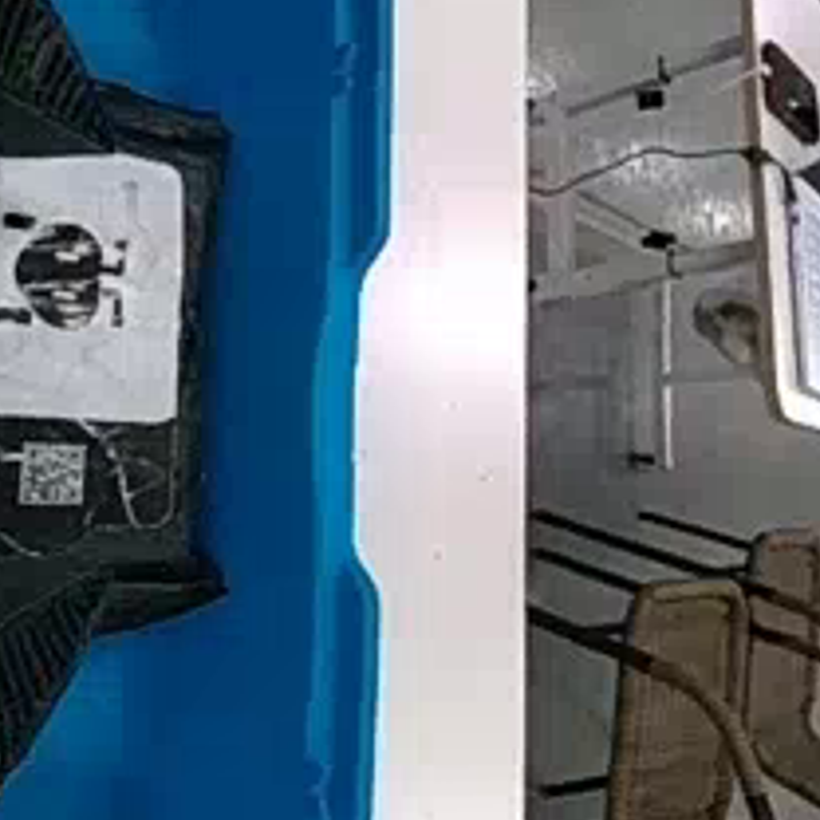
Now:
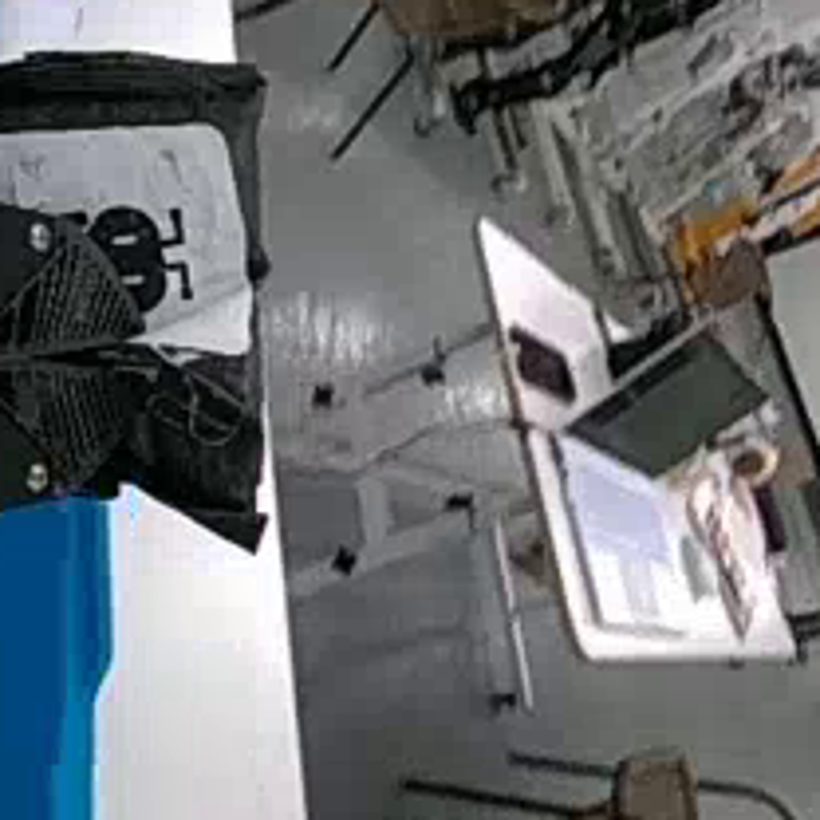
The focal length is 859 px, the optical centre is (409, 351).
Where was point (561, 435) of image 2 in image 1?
[796, 177]
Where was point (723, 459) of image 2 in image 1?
out of view
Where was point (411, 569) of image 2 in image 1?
[565, 314]
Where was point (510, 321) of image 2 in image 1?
[764, 37]
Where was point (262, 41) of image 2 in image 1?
out of view
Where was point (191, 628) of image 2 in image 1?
[431, 268]
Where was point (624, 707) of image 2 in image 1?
[753, 489]
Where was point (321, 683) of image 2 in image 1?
hidden
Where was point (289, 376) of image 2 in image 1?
hidden
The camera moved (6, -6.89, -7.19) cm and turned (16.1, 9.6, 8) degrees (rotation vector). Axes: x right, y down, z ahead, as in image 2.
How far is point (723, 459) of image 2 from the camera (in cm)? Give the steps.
Match in image 1: out of view, so can't triangulate
Depth by eye ≈ 183.3 cm
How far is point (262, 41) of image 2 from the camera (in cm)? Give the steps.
Match in image 1: out of view, so can't triangulate
Depth by eye ≈ 237.3 cm
